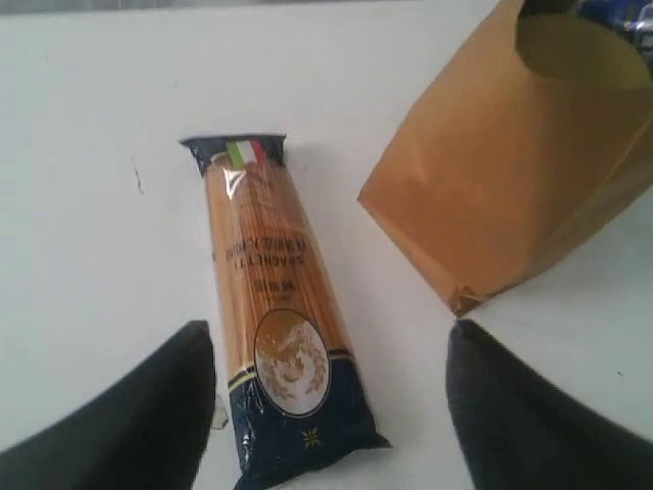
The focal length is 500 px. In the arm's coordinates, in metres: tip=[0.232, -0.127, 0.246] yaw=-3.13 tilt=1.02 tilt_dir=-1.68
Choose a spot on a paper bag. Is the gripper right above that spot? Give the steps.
Paper bag: pixel (522, 150)
Where the gripper would land: below the image
Gap right in the image ≈ 0.097 m
Gap up in the image ≈ 0.121 m
Image right, in the arm's axes = (cos(yaw), sin(yaw)) = (cos(-3.13), sin(-3.13)) = (-1.000, -0.012)
Image up, in the arm's axes = (-sin(yaw), cos(yaw)) = (0.012, -1.000)
Move = gap right × image right + gap up × image up = 0.097 × (-1.000, -0.012) + 0.121 × (0.012, -1.000) = (-0.096, -0.122) m
New position = tip + move = (0.232, -0.127) + (-0.096, -0.122) = (0.136, -0.249) m
Length of the move = √((-0.096)² + (-0.122)²) = 0.155 m
Lined up (within 0.02 m)? 0.155 ≥ 0.02, so no
